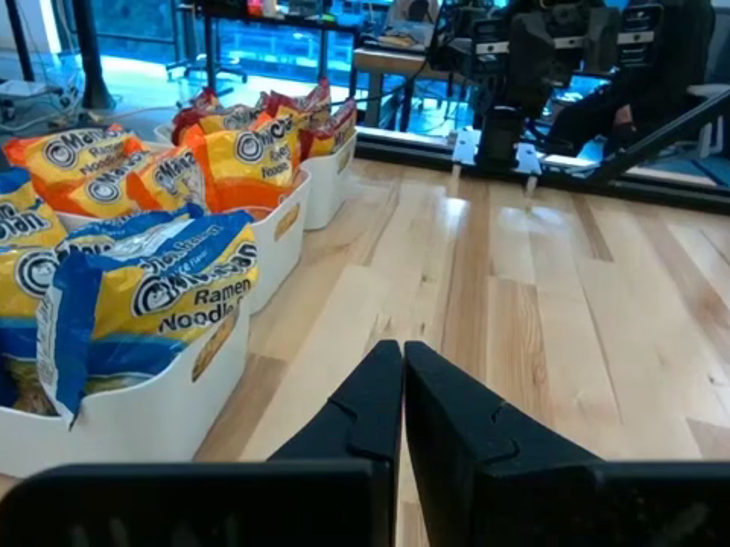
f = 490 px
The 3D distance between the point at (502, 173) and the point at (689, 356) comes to 15.6in.
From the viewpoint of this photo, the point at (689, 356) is 15.4in away.
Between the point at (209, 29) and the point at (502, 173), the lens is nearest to the point at (502, 173).
